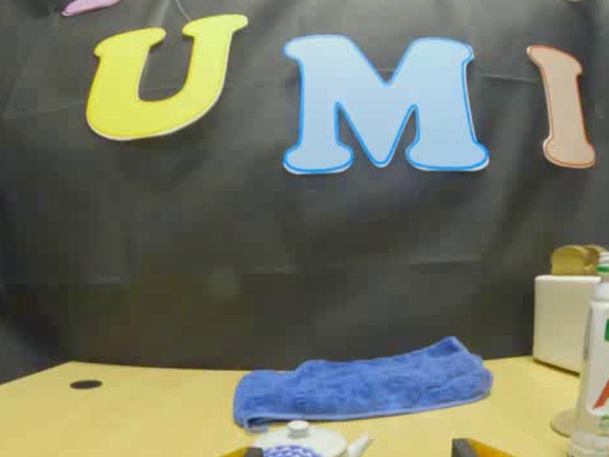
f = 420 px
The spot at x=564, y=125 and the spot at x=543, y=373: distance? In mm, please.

540 millimetres

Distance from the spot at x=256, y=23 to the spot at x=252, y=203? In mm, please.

425 millimetres

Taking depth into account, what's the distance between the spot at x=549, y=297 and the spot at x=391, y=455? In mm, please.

415 millimetres

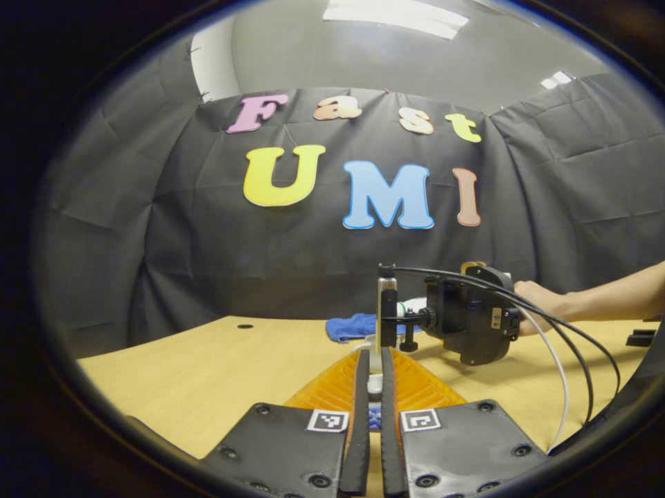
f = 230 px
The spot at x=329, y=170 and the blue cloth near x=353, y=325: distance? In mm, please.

649 millimetres

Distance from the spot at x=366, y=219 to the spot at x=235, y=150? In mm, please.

689 millimetres

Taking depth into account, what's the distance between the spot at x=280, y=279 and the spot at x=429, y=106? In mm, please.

1259 millimetres

